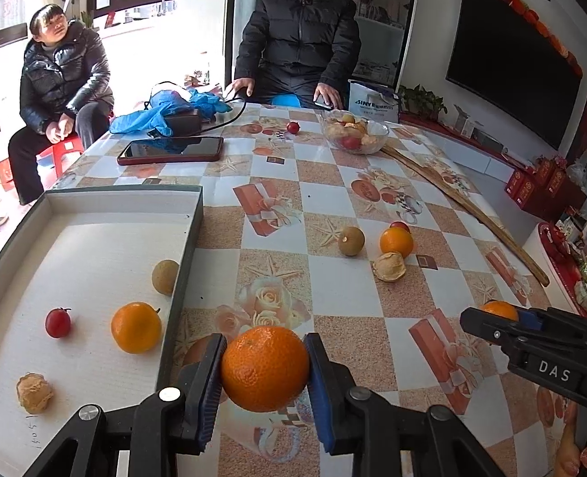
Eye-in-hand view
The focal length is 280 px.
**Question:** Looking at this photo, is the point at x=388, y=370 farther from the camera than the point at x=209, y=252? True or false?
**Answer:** false

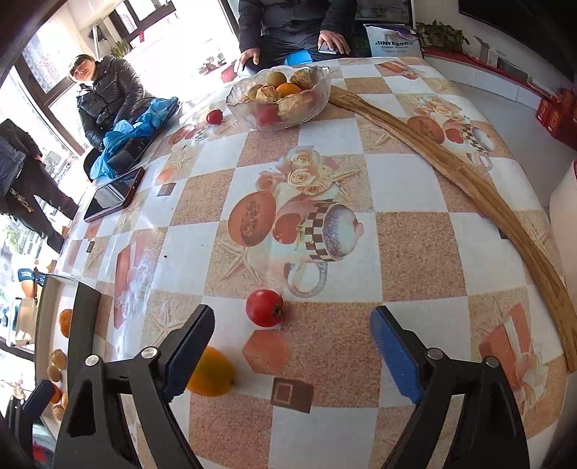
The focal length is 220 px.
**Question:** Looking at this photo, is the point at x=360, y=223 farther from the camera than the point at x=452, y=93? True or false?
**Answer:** false

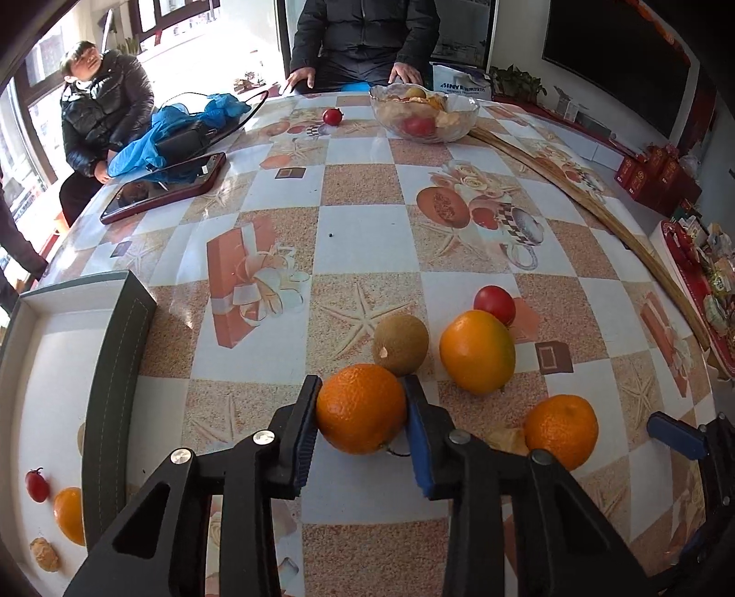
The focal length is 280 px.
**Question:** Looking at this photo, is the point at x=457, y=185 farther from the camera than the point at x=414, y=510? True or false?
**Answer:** true

